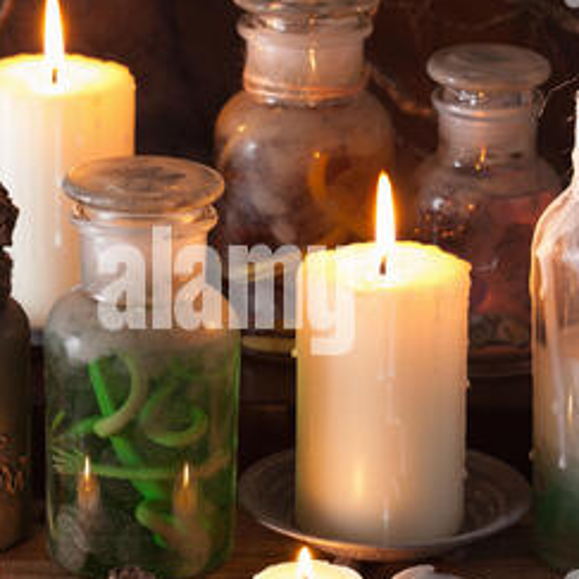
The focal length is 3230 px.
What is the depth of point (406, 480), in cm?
123.3
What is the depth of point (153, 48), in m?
1.361
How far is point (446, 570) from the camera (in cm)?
124.7
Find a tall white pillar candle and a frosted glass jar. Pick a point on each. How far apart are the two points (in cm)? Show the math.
Tall white pillar candle: pixel (382, 391), depth ≈ 122.1 cm
Frosted glass jar: pixel (139, 384), depth ≈ 120.4 cm
Gap in the image plane ≈ 9.1 cm
Depth gap = 122.1 − 120.4 = 1.7 cm
Straight-line distance = √(gap in the image plane² + depth gap²) = √(9.1² + 1.7²) = 9.3 cm
